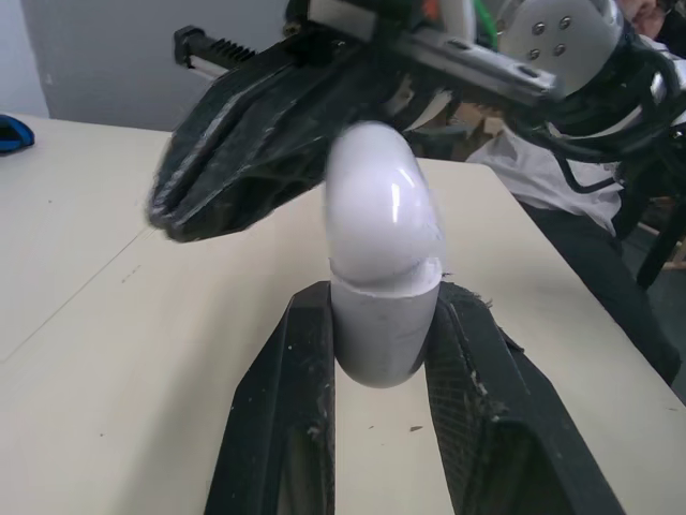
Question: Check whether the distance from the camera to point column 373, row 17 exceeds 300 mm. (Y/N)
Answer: N.

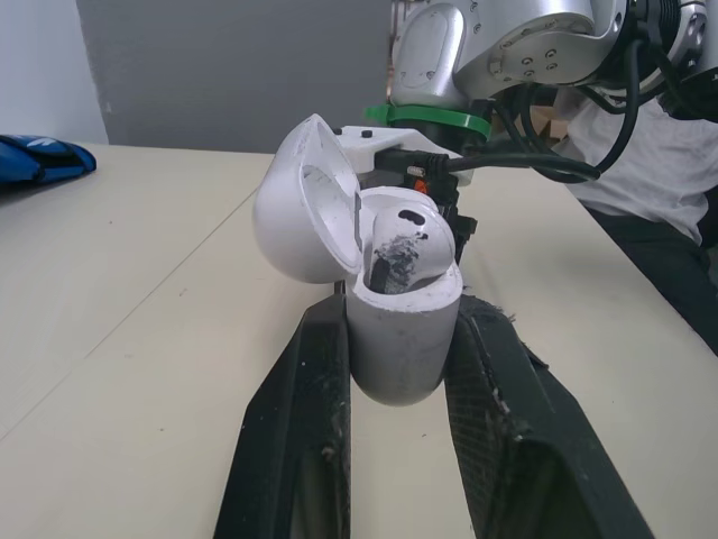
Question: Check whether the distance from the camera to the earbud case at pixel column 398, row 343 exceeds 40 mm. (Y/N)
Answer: Y.

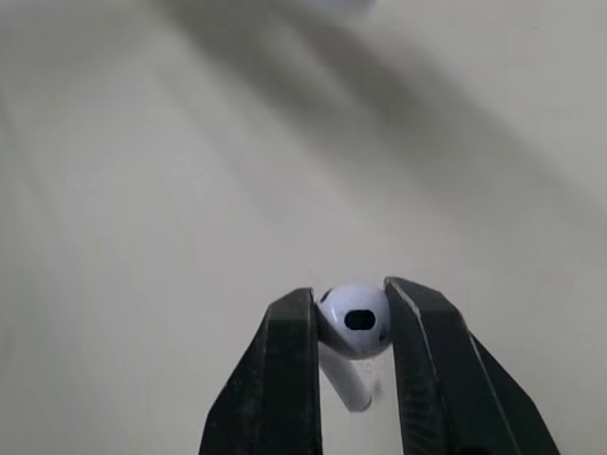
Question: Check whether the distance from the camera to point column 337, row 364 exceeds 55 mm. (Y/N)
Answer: Y.

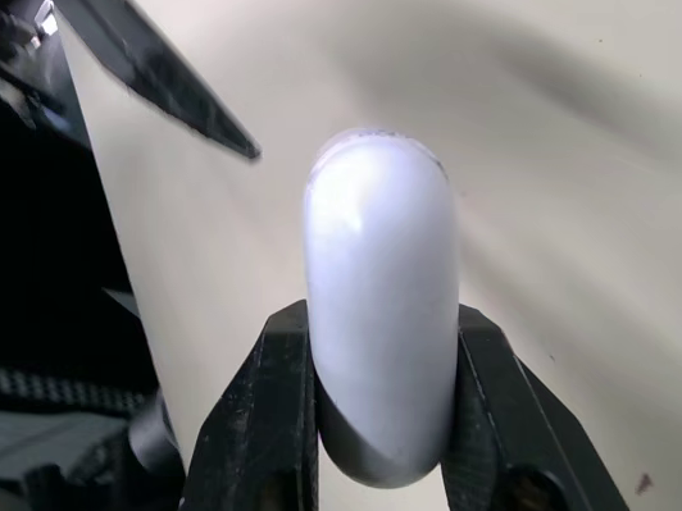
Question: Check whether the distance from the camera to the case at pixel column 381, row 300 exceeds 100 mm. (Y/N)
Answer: N.

